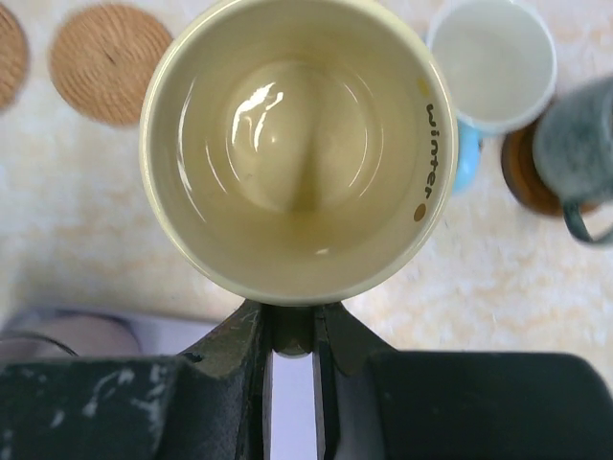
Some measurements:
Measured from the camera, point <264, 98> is 5 inches away.
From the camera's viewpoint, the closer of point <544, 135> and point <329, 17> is point <329, 17>.
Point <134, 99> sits 12 inches from the camera.
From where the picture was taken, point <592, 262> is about 13 inches away.
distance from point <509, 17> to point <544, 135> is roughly 4 inches
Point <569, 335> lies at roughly 13 inches from the camera.
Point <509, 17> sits 9 inches from the camera.
